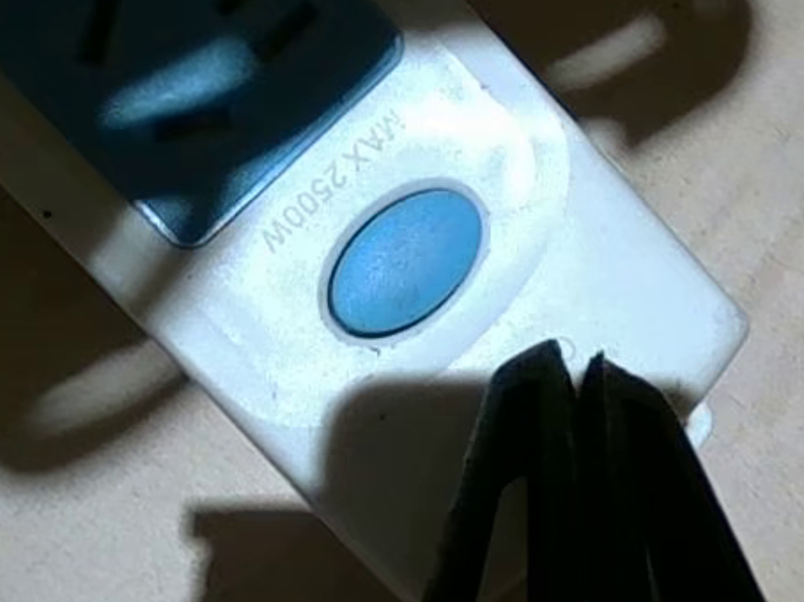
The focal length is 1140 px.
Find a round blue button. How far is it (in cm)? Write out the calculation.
Pixel: (406, 259)
Endpoints: (340, 327), (470, 197)
Apparent size = √((470 - 340)² + (327 - 197)²) = 184 px
Actual size ≈ 2.3 cm
Depth = focal length · actual size / apparent size = 1140 · 2.3 / 184 = 14.2 cm
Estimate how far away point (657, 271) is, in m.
0.142
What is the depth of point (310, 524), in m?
0.167
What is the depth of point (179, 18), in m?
0.137
